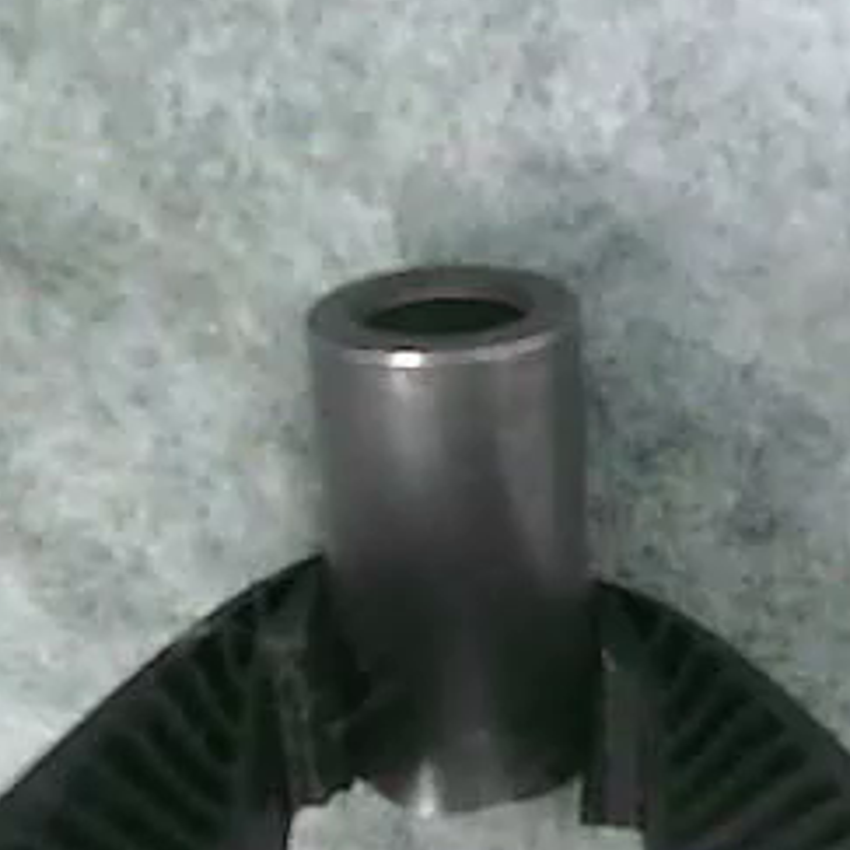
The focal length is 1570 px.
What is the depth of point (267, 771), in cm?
10.4
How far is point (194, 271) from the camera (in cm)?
11.4
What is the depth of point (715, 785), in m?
0.10
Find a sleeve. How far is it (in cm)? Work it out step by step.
Pixel: (445, 473)
Endpoints: (440, 268), (474, 809)
Apparent span = sqrt((474 - 440)**2 + (809 - 268)**2) = 542 px
Real span ~ 3.8 cm
Depth = focal length * real span / apparent span = 1570 * 3.8 / 542 = 11.0 cm
